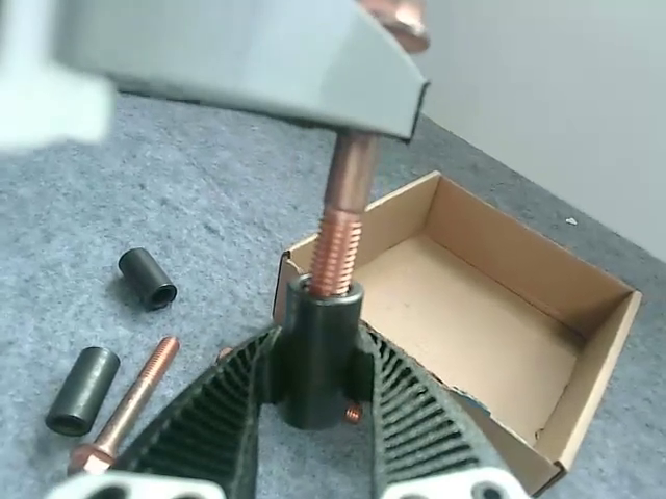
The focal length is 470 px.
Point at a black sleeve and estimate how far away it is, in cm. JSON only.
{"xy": [316, 348], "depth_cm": 10.7}
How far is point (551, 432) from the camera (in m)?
0.226
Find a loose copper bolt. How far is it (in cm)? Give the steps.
Location: (129, 403)
Edge pixels: (84, 470), (180, 345)
Size in the image = √((180 - 84)² + (470 - 345)²) = 158 px
Actual size ≈ 7.1 cm
Depth = focal length × actual size / size in the image = 470 × 7.1 / 158 = 21.1 cm
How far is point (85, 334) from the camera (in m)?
0.233
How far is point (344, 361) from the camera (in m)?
0.111
